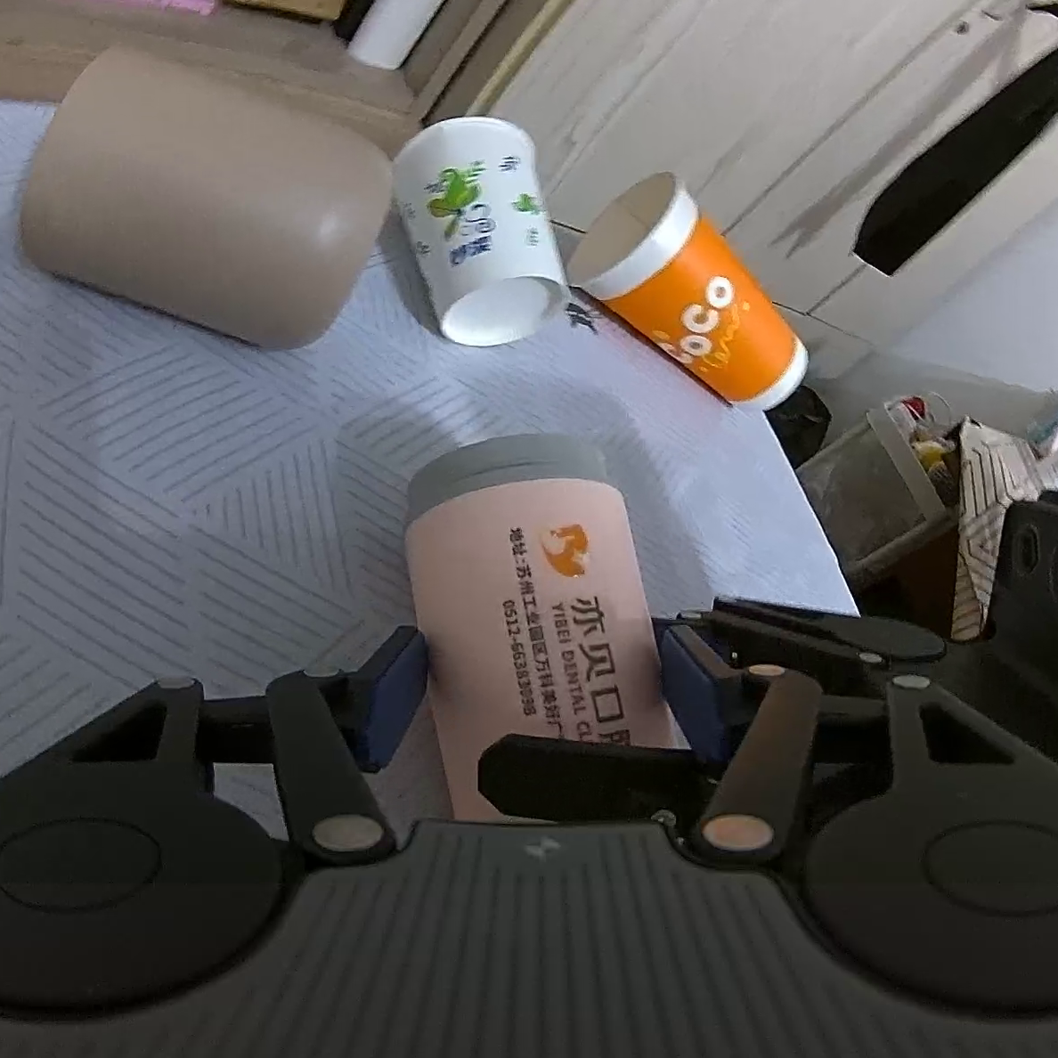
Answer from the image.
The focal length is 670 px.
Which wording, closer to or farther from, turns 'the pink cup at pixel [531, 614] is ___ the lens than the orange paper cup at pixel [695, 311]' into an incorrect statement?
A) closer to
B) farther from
B) farther from
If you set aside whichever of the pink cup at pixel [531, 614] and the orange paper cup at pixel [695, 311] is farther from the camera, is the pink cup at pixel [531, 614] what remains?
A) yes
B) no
A) yes
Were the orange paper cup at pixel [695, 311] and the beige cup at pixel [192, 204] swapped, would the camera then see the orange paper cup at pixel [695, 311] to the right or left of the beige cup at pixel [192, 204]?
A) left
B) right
A) left
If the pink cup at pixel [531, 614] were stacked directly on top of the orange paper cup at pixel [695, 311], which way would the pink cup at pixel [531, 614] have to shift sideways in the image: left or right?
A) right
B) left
A) right
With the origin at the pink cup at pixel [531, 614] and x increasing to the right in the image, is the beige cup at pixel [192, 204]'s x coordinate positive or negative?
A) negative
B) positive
A) negative
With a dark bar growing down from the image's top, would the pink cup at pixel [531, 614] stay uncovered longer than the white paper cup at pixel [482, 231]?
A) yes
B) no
A) yes
